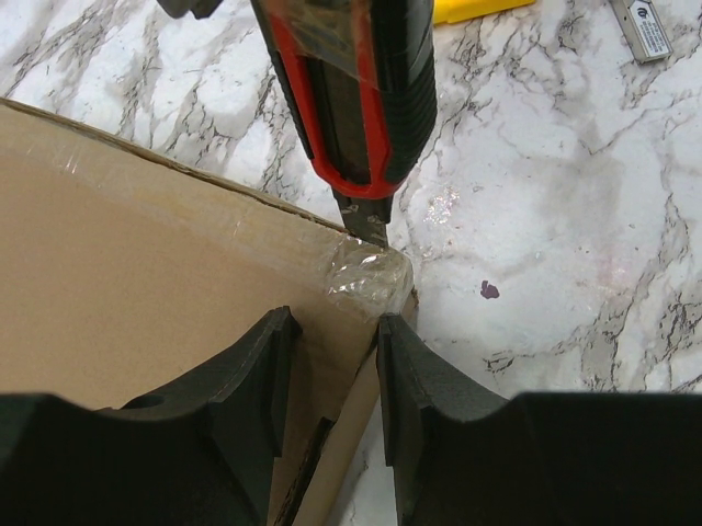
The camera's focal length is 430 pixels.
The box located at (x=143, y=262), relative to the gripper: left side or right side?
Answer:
left
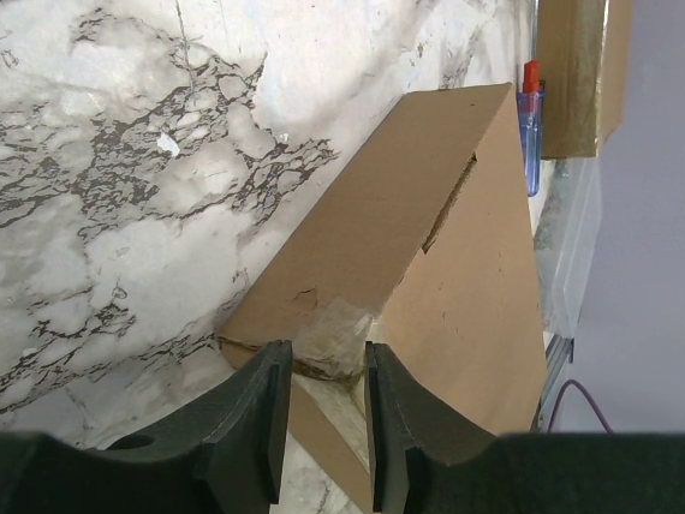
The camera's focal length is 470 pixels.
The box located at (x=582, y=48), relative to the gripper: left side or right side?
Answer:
right
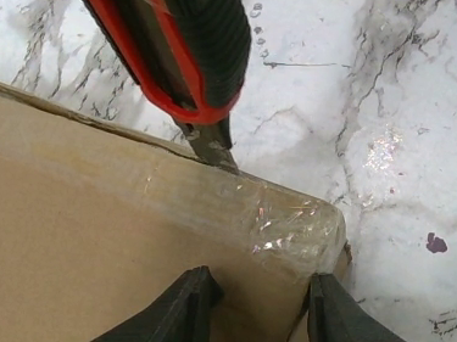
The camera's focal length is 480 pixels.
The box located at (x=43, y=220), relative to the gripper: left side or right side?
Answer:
left
